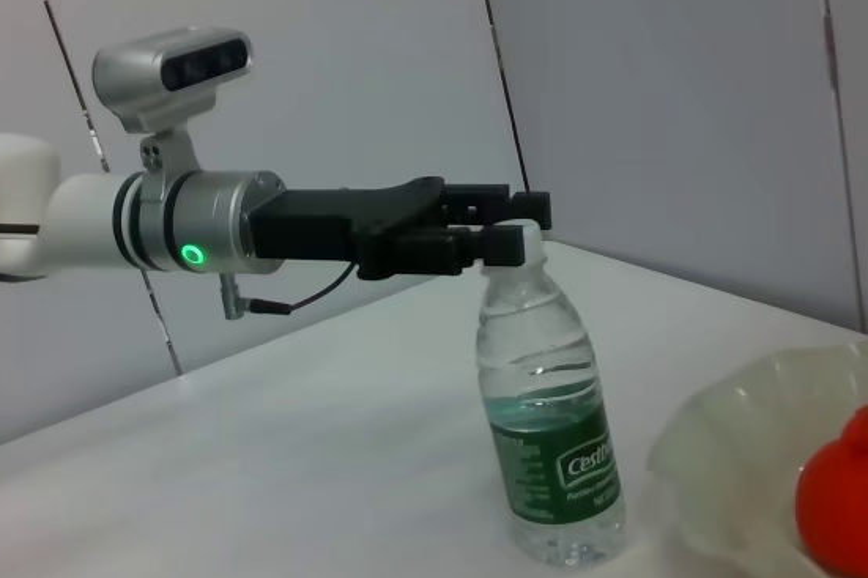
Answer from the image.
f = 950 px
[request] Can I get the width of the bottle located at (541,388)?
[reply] 58 mm
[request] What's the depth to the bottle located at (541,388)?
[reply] 465 mm
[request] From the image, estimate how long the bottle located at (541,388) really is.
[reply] 162 mm
